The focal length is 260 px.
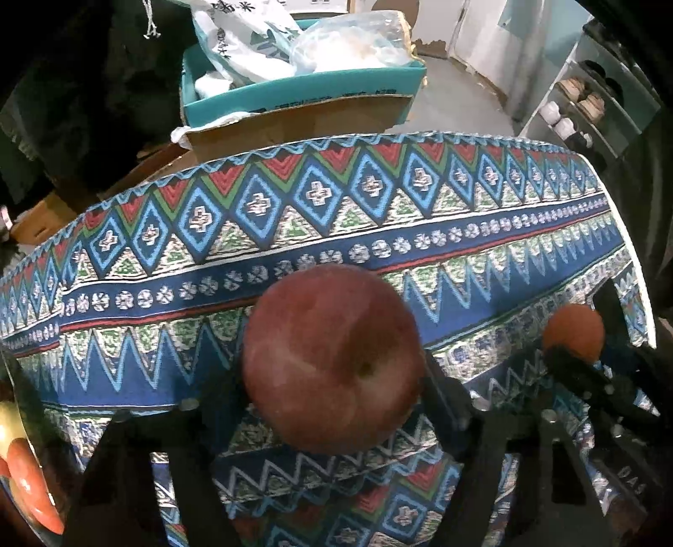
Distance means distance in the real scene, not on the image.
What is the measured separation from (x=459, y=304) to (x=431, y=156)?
0.344 ft

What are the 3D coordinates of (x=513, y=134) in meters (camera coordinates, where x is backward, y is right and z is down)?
(-0.833, 0.829, -0.692)

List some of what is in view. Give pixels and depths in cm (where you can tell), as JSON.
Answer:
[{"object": "orange", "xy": [573, 333]}, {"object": "teal box", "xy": [303, 88], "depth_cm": 25.0}, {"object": "red apple", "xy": [332, 362], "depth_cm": 7.1}, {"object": "shoe rack", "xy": [588, 101]}]

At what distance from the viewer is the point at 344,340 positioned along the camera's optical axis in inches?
2.87

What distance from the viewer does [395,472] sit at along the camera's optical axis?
0.114 metres

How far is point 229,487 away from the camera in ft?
0.315

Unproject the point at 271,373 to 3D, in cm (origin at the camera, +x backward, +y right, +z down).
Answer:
(-7.2, -1.9, 2.6)

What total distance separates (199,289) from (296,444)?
0.097 meters

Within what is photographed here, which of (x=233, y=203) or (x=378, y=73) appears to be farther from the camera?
(x=378, y=73)

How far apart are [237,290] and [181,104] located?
25.0 centimetres

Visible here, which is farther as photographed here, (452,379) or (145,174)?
(145,174)

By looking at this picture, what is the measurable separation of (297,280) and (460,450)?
76 mm

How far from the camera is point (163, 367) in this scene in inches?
4.36

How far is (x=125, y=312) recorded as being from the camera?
110 mm

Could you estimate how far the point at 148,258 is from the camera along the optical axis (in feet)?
0.413

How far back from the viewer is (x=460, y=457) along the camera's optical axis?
60 millimetres

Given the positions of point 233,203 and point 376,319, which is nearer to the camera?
point 376,319

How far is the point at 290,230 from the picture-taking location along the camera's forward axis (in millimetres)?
145
